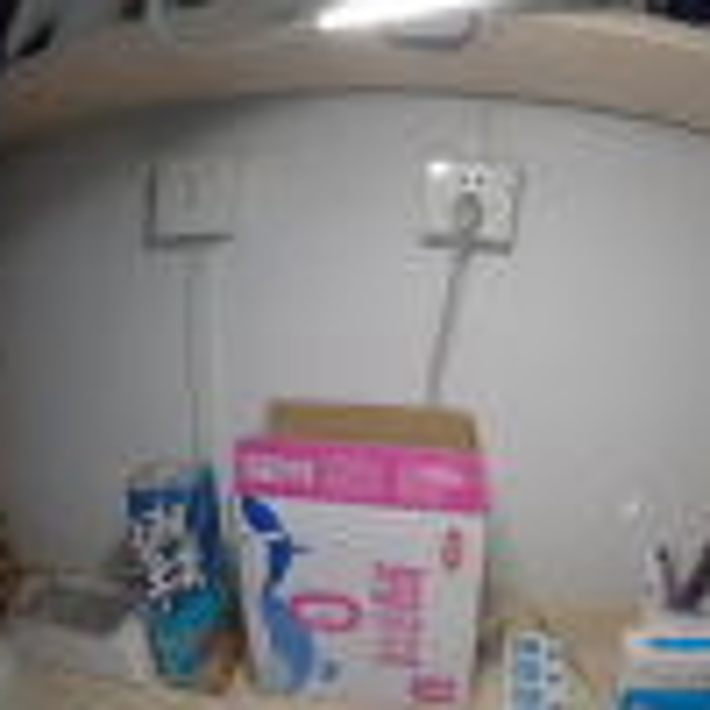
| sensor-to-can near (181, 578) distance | 546 millimeters |
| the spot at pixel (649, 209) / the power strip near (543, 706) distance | 527 millimeters |
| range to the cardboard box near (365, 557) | 517 millimeters |
